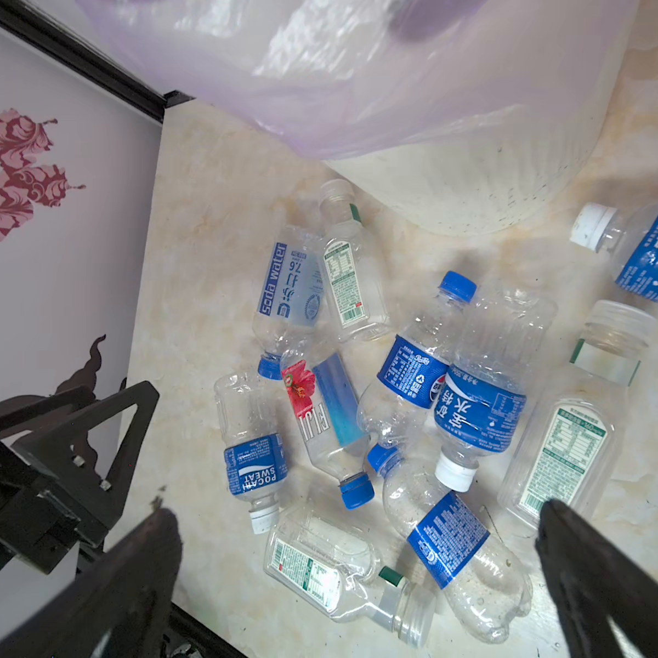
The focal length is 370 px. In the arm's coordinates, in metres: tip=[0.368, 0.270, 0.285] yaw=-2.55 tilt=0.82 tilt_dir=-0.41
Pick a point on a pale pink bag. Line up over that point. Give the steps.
Pale pink bag: pixel (359, 74)
Going straight down, the gripper lands at: (499, 434)
Offset right in the picture ≈ 0.003 m
Offset up in the picture ≈ 0.123 m
Picture right, in the arm's axes = (cos(yaw), sin(yaw)) = (cos(-2.55), sin(-2.55)) = (-0.830, -0.558)
Picture up, in the arm's axes = (-sin(yaw), cos(yaw)) = (0.558, -0.830)
Move = offset right × picture right + offset up × picture up = 0.003 × (-0.830, -0.558) + 0.123 × (0.558, -0.830) = (0.066, -0.104) m
New position = tip + move = (0.368, 0.270) + (0.066, -0.104) = (0.434, 0.166) m
Distance to move = √(0.066² + (-0.104)²) = 0.123 m
Lined up already (within 0.02 m)? 0.123 ≥ 0.02, so no
